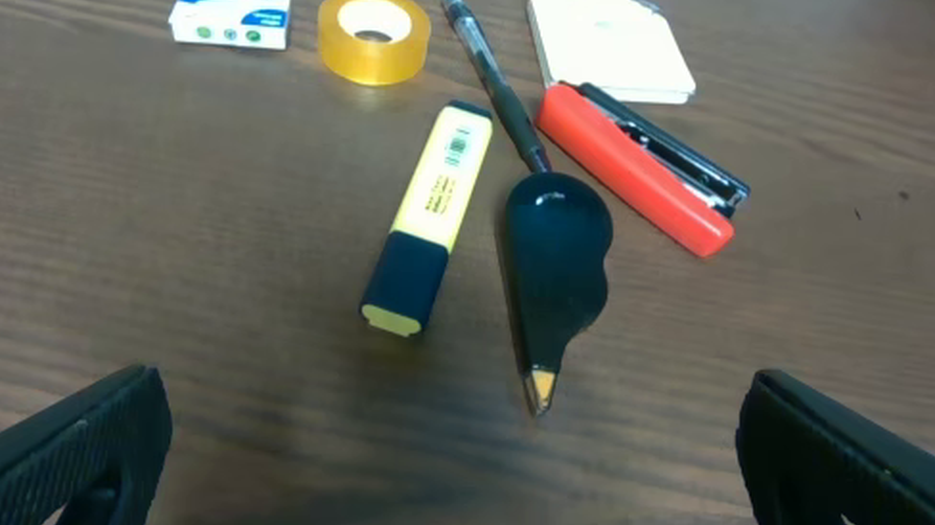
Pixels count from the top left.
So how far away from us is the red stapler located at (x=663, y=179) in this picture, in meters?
0.270
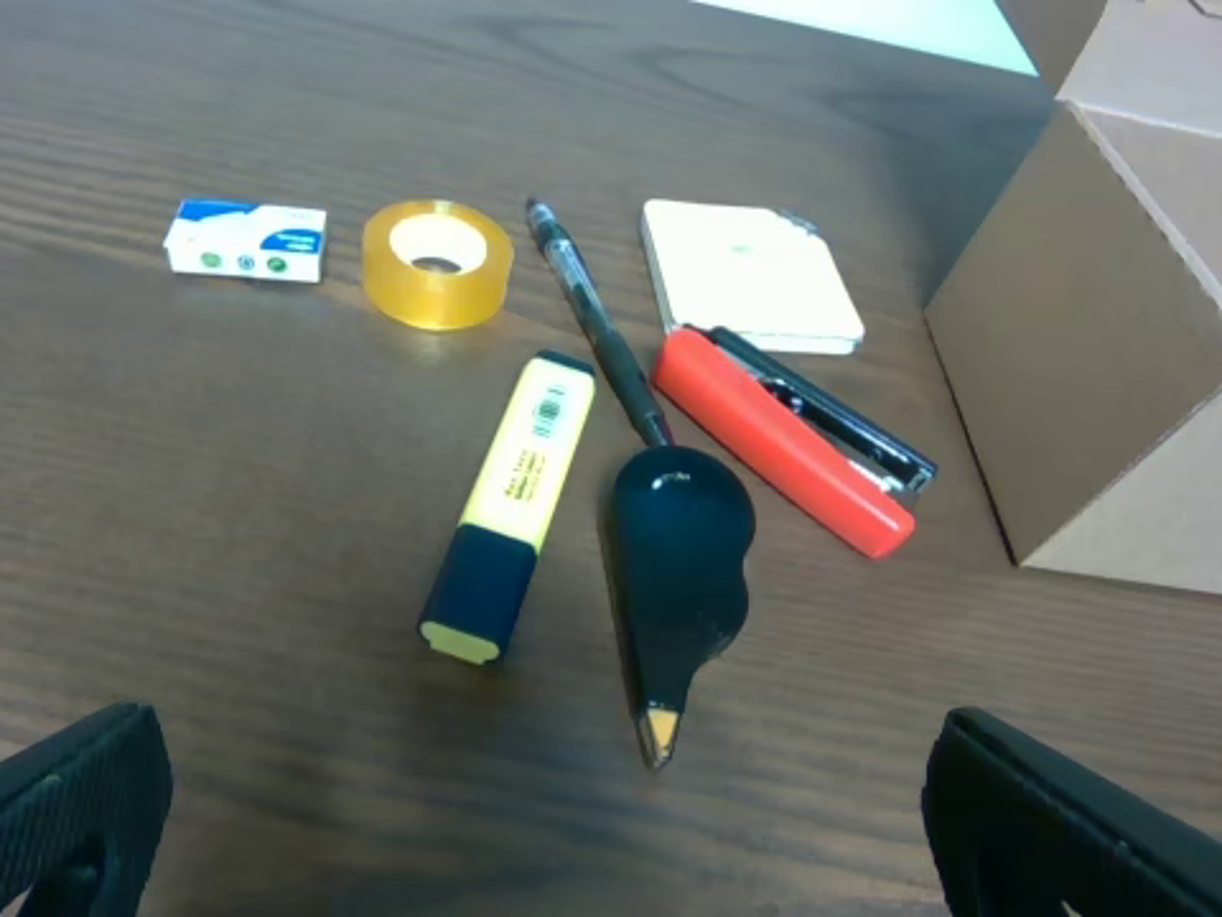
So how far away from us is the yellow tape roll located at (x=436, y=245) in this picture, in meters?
0.311
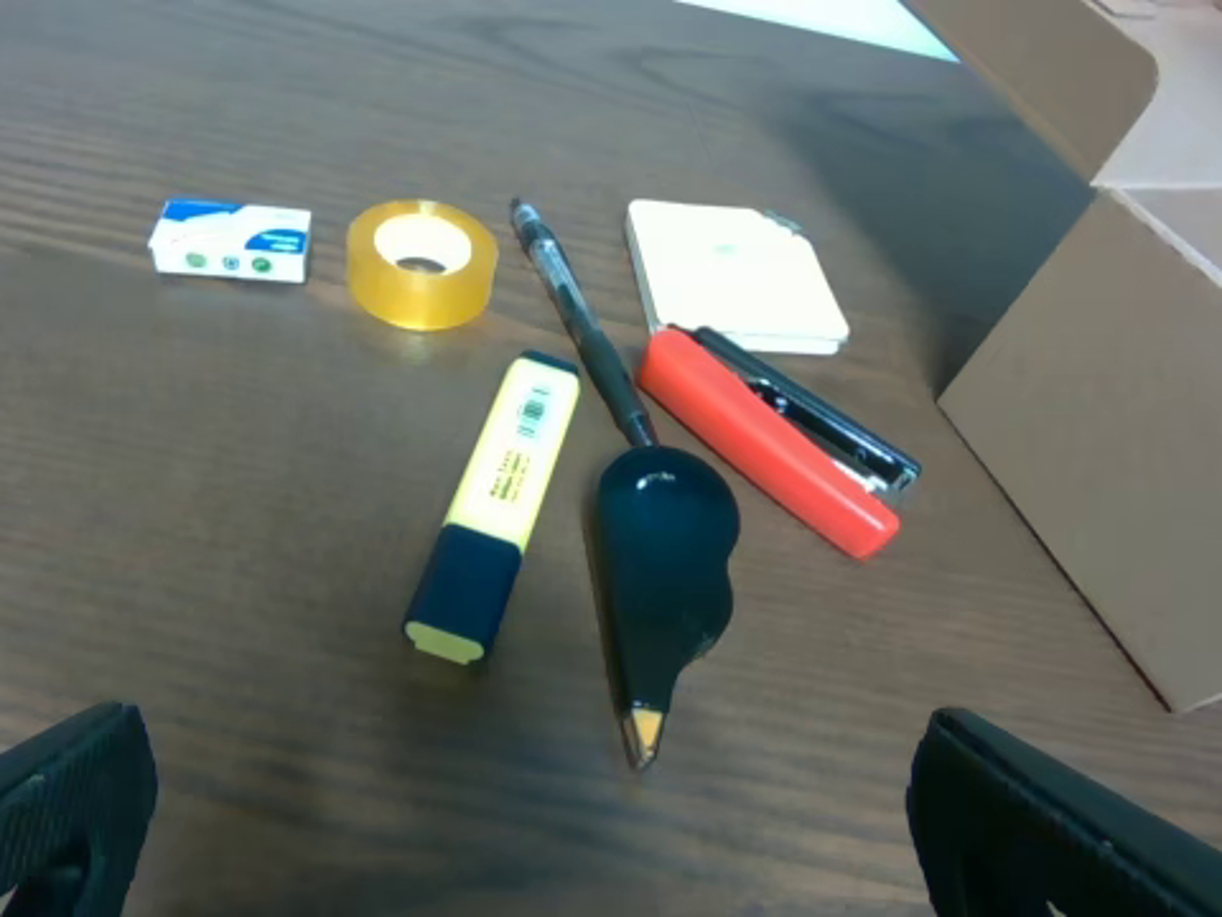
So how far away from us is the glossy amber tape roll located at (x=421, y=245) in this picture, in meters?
0.311
